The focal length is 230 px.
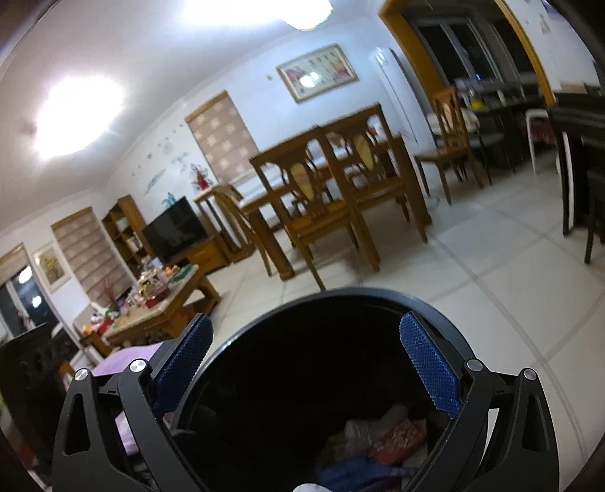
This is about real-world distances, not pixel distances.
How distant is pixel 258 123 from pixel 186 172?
1.434m

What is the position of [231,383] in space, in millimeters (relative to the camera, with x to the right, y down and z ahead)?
(-92, 164, 258)

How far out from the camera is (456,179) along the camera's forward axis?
7.277 feet

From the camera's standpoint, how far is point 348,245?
7.027 feet

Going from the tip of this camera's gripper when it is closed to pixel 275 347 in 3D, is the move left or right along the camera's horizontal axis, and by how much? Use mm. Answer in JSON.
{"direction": "left", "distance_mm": 37}

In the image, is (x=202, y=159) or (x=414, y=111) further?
(x=202, y=159)

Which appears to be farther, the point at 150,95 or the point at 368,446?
the point at 150,95

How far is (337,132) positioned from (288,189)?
1.517 feet

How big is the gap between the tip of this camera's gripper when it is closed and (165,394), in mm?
85

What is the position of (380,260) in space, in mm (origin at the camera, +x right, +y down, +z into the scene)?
(569, 45, 1677)

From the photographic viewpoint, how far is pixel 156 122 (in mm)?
2961

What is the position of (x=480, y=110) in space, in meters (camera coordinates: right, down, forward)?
(1.893, -1.540, 1.601)

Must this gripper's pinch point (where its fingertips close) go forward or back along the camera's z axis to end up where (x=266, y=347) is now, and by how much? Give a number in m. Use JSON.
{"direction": "forward", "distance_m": 0.149}

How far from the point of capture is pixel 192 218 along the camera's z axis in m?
3.287

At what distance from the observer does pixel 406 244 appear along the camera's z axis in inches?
66.15

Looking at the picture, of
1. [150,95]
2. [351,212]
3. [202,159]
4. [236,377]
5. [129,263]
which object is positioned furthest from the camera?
[129,263]

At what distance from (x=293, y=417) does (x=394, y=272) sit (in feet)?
4.423

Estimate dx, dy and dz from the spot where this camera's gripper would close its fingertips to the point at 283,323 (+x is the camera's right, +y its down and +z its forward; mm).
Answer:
(-25, 45, 143)

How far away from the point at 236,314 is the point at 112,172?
13.509ft

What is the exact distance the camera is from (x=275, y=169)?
3.297 meters

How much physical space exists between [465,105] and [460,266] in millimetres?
2819

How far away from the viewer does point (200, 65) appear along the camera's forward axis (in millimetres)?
2224

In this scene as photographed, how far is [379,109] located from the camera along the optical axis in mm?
1182

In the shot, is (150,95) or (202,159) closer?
(150,95)

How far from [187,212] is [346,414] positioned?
11.784 ft

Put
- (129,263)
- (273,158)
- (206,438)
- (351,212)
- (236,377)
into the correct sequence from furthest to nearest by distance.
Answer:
(129,263)
(351,212)
(273,158)
(236,377)
(206,438)

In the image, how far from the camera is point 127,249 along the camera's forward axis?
3785 mm
